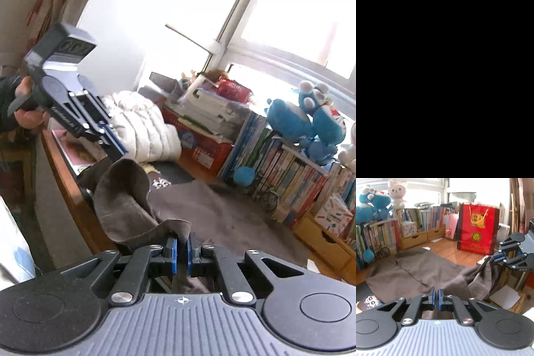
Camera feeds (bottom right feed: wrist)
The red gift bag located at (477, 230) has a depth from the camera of 62 cm.
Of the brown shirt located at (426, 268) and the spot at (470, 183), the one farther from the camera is the spot at (470, 183).
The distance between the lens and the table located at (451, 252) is 71 cm.
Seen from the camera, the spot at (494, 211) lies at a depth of 51 cm.
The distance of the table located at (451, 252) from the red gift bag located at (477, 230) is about 24 cm.
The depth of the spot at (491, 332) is 5 cm.
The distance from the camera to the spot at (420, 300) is 9 cm.
